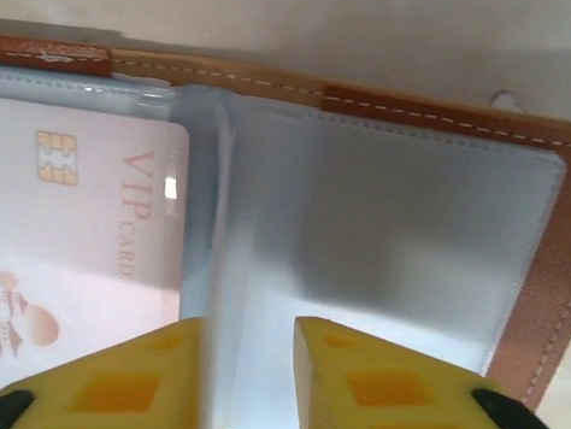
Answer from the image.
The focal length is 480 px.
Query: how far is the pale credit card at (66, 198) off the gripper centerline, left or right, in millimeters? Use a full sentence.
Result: Laterally, the pale credit card at (66, 198) lies away from the gripper tips by 39 mm left.
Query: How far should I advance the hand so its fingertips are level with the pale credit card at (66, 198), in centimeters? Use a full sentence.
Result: Along the tool axis, the pale credit card at (66, 198) sits beyond the tool tip by 1.7 cm.
